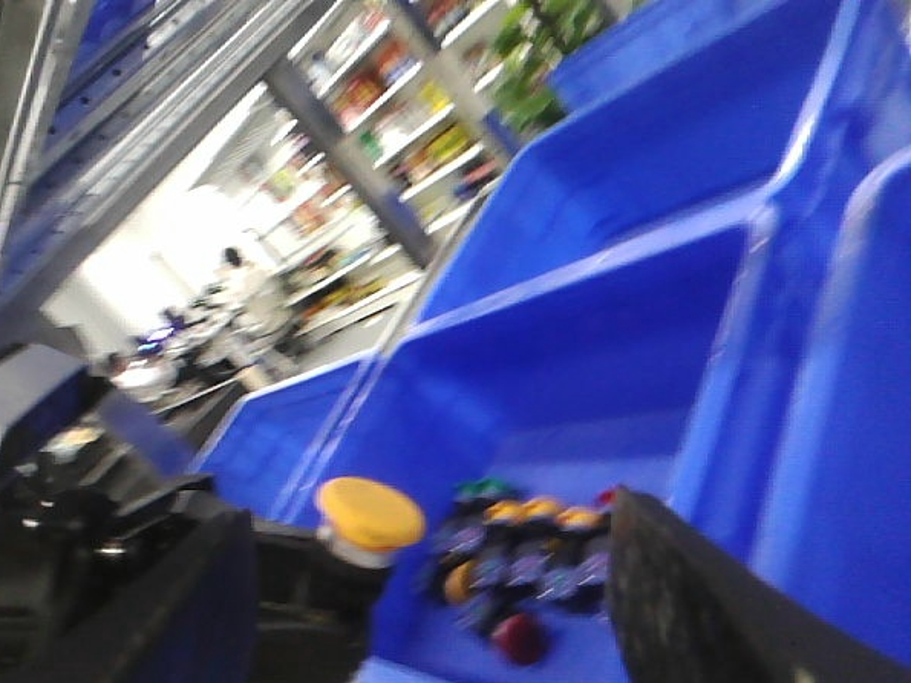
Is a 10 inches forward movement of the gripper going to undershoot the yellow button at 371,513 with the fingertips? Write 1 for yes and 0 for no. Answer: 0
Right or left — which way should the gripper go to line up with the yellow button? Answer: Left
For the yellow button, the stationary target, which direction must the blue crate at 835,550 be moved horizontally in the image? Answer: Left
